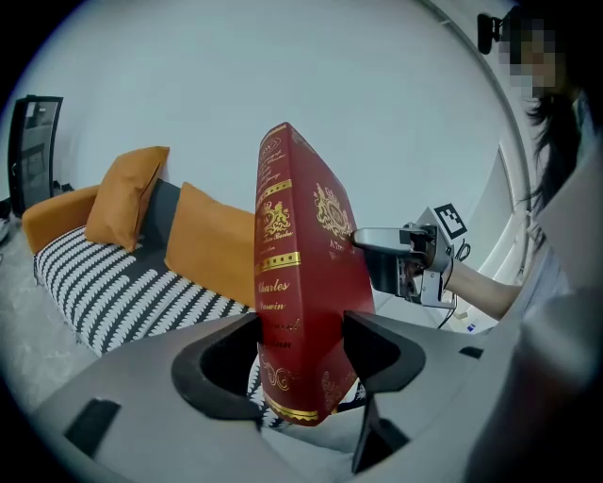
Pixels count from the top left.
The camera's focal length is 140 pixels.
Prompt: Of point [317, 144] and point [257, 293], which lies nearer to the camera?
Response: point [257, 293]

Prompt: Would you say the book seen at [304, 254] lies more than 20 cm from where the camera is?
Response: no

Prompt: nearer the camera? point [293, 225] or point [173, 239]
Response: point [293, 225]

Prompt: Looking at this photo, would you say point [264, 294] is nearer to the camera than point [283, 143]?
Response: yes

